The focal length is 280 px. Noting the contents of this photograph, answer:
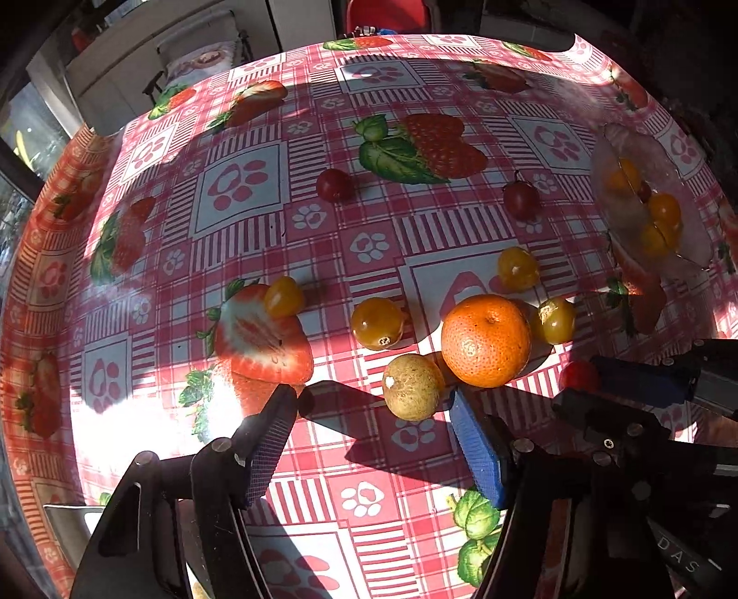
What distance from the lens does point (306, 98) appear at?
195 millimetres

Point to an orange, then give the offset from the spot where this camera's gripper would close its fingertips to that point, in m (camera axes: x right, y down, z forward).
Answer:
(485, 339), offset (0.042, -0.025, -0.032)

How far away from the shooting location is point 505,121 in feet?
0.578

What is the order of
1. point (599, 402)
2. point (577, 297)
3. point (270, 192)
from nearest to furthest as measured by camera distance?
point (599, 402), point (577, 297), point (270, 192)

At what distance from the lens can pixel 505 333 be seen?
0.322 feet

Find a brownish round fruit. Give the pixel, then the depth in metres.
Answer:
(412, 386), 0.106 metres

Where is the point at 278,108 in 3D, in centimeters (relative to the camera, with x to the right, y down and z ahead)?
(-8.2, -18.1, 19.2)

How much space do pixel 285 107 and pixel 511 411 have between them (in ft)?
0.913

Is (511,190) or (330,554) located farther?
(511,190)

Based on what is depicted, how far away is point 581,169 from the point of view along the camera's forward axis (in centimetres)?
16.1

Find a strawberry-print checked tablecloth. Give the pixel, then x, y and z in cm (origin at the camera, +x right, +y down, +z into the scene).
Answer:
[240, 183], at (-9.0, -9.0, 16.6)

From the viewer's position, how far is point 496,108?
182mm

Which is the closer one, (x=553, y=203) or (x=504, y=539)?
(x=504, y=539)

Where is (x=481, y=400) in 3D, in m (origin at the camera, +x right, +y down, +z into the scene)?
(0.051, 0.040, 0.122)

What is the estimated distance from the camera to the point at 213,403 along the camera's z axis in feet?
0.416

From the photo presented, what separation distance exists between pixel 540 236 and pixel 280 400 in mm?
163

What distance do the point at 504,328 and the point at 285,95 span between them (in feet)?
0.872

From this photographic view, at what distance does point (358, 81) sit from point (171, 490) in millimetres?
309

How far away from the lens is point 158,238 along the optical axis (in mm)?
160

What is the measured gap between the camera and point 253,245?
0.150m
